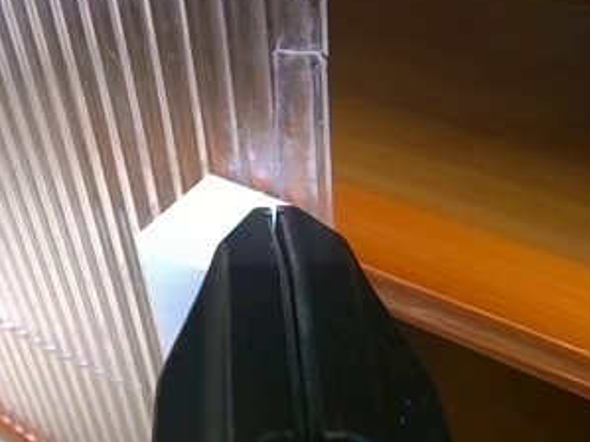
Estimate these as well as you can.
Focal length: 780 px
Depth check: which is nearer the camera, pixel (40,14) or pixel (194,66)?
pixel (194,66)
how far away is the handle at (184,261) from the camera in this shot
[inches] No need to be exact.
5
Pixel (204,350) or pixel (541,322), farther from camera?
pixel (541,322)
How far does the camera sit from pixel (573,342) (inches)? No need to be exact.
12
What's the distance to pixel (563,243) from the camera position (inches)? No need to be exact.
12
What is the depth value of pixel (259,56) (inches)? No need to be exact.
4
